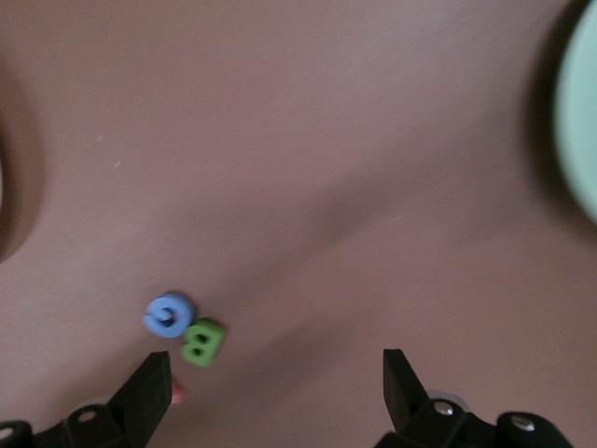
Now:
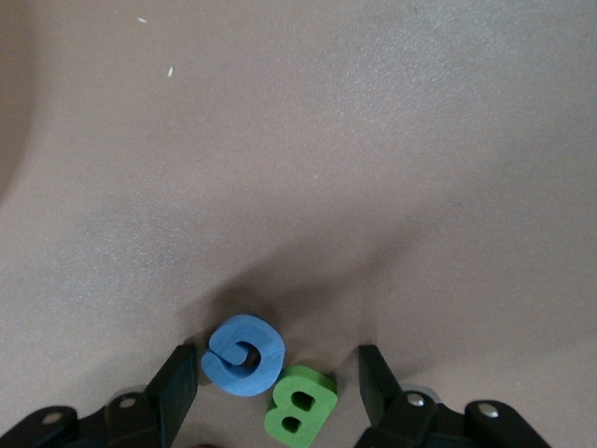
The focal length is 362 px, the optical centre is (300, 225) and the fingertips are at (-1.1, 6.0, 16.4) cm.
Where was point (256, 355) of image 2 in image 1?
[175, 314]
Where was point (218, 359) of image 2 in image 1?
[153, 319]
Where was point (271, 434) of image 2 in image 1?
[185, 358]
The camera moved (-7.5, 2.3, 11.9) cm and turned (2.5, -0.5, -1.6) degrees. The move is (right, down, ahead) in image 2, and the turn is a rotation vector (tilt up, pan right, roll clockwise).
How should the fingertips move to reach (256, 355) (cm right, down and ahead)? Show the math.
Same point in image 1: (175, 314)
Lens distortion: small
Corrected for the turn = (175, 314) rotated by (-2.5, 0.5, 1.6) degrees = (174, 327)
Disparity in x = 174 − 256 = -82 px
Pixels from centre = 174 − 300 = -126 px
Depth = (focal length × move right − pixels from centre × move ahead) / disparity = (362 × (-7.5) − (-126) × 11.9) / (-82) = (-2715 − (-1499.4)) / (-82) = -1215.6 / (-82) = 14.8 cm
Right of the camera = (x − centre x) × depth / focal length = (256 − 300) × 14.8 / 362 = -1.8 cm
Down from the camera = (y − centre y) × depth / focal length = (355 − 225) × 14.8 / 362 = 5.3 cm
From the fingertips = (right, down, depth) − fingertips = (-1.8, 5.3, 14.8) − (-1.1, 6.0, 16.4) = (-0.7, -0.7, -1.6) cm
If I closed now, would that point be between the fingertips? yes
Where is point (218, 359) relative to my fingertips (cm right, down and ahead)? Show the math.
Same point in image 1: (153, 319)
Lens distortion: small
Corrected for the turn = (153, 319) rotated by (-2.5, 0.5, 1.6) degrees = (152, 332)
Disparity in x = 152 − 218 = -66 px
Pixels from centre = 152 − 300 = -148 px
Depth = (focal length × move right − pixels from centre × move ahead) / disparity = (362 × (-7.5) − (-148) × 11.9) / (-66) = (-2715 − (-1761.2)) / (-66) = -953.8 / (-66) = 14.5 cm
Right of the camera = (x − centre x) × depth / focal length = (218 − 300) × 14.5 / 362 = -3.3 cm
Down from the camera = (y − centre y) × depth / focal length = (359 − 225) × 14.5 / 362 = 5.4 cm
From the fingertips = (right, down, depth) − fingertips = (-3.3, 5.4, 14.5) − (-1.1, 6.0, 16.4) = (-2.2, -0.6, -1.9) cm
If I closed now, would that point be between the fingertips? maybe
